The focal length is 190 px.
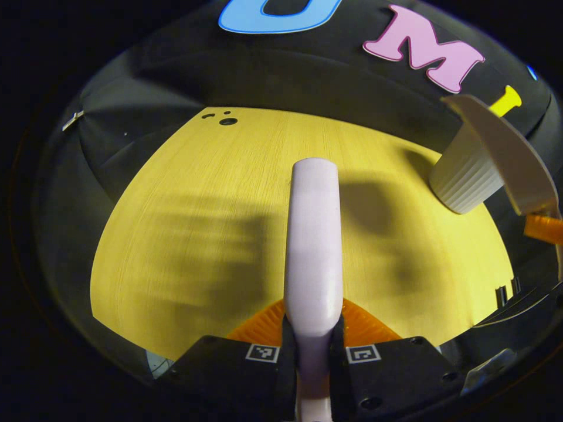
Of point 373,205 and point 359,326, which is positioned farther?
point 373,205

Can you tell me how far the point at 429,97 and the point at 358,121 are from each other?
28.9cm

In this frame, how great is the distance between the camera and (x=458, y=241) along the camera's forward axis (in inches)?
12.01

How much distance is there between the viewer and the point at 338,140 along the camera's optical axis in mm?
487

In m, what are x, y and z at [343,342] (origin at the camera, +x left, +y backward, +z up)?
(-0.028, -0.069, -0.076)

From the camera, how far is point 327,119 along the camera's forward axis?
571 mm

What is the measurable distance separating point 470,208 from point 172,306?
0.715 metres

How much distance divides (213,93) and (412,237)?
76.2 centimetres

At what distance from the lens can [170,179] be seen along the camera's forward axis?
1.127 ft

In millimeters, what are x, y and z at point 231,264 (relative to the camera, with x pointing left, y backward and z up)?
(73, -254, -86)

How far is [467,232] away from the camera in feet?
1.064

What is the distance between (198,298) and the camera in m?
0.216

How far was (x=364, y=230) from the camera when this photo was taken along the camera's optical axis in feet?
1.012

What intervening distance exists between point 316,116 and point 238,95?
29.0 cm

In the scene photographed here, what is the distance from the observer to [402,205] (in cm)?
35.5

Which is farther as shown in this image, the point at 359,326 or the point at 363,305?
the point at 363,305

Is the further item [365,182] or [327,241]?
[365,182]

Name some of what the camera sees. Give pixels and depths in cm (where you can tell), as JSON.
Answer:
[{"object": "dustpan", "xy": [502, 156]}, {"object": "bin", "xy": [461, 179], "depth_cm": 30.1}, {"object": "yellow desktop", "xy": [200, 234], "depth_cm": 27.8}]
